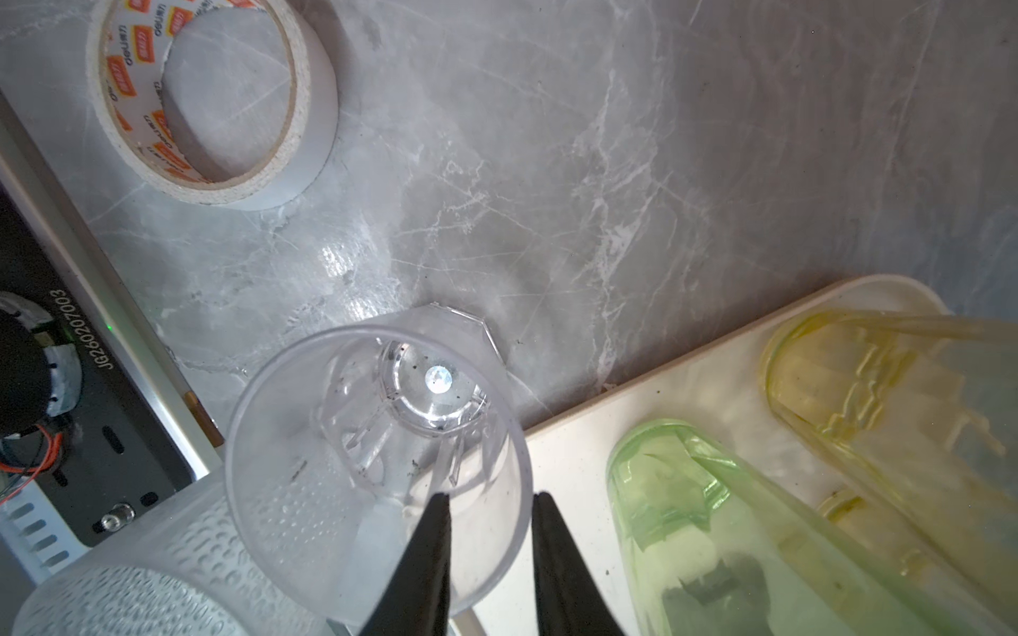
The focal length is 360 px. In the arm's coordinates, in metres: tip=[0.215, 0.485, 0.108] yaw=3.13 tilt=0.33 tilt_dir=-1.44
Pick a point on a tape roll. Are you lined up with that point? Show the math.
Tape roll: pixel (215, 99)
Going straight down, the gripper lands at: (501, 388)
Offset right in the image: about -0.134 m
Offset up in the image: about 0.130 m
Image right, in the arm's axes = (cos(yaw), sin(yaw)) = (cos(3.13), sin(3.13)) = (-1.000, 0.012)
Image up, in the arm's axes = (-sin(yaw), cos(yaw)) = (-0.012, -1.000)
Move = offset right * image right + offset up * image up = -0.134 * (-1.000, 0.012) + 0.130 * (-0.012, -1.000) = (0.132, -0.132) m
Goal = tip + move = (0.215, 0.485) + (0.132, -0.132) = (0.347, 0.353) m
Length of the move = sqrt(0.132^2 + (-0.132)^2) = 0.187 m
Lined up (within 0.02 m)? 0.187 >= 0.02, so no
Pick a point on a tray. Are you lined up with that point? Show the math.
Tray: pixel (573, 457)
Going straight down, the gripper lands at: (501, 388)
Offset right in the image: about 0.037 m
Offset up in the image: about -0.036 m
Image right, in the arm's axes = (cos(yaw), sin(yaw)) = (cos(3.13), sin(3.13)) = (-1.000, 0.012)
Image up, in the arm's axes = (-sin(yaw), cos(yaw)) = (-0.012, -1.000)
Move = offset right * image right + offset up * image up = 0.037 * (-1.000, 0.012) + (-0.036) * (-0.012, -1.000) = (-0.037, 0.036) m
Goal = tip + move = (0.215, 0.485) + (-0.037, 0.036) = (0.178, 0.521) m
Length of the move = sqrt((-0.037)^2 + 0.036^2) = 0.052 m
Lined up (within 0.02 m)? 0.052 >= 0.02, so no
